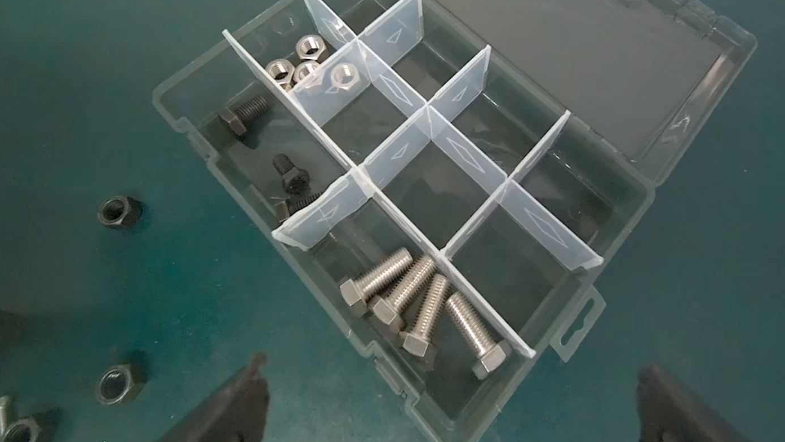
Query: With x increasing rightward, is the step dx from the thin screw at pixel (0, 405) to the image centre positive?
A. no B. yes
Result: B
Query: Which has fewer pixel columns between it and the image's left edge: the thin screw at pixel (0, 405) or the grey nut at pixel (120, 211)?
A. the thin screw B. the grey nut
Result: A
